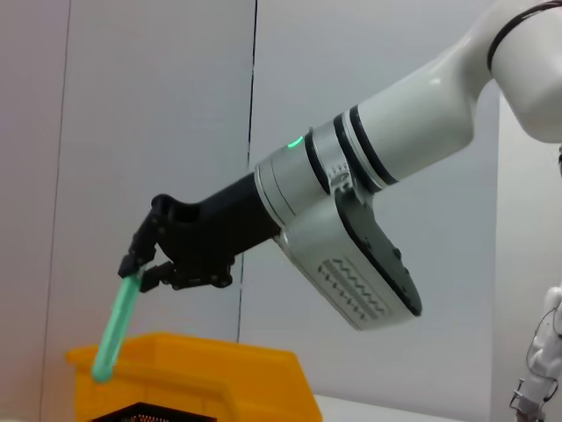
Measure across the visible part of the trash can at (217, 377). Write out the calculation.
Real size ~ 22.5 cm
Edges: (75, 377), (305, 377)
Size in the image = 305 - 75 = 230 px
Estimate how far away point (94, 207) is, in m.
0.612
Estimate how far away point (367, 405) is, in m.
0.796
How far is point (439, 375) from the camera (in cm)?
78.9
